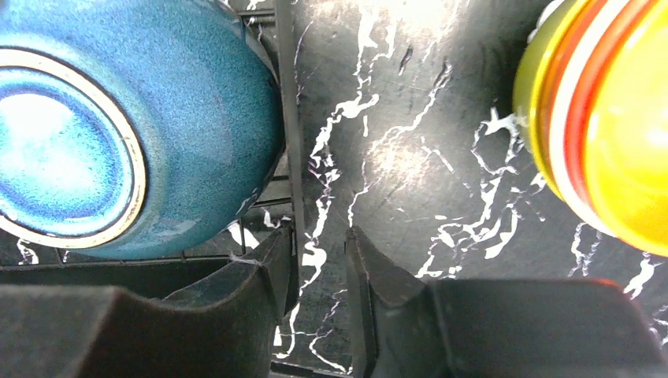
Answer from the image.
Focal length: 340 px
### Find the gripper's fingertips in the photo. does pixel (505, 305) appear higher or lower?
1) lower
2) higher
1)

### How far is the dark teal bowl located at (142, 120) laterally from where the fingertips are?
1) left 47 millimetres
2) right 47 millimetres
1)

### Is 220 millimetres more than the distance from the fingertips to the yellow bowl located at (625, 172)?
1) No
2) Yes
2)

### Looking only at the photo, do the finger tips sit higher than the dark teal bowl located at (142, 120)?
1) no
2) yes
1)

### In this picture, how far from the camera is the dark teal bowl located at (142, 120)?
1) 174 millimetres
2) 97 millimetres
2)

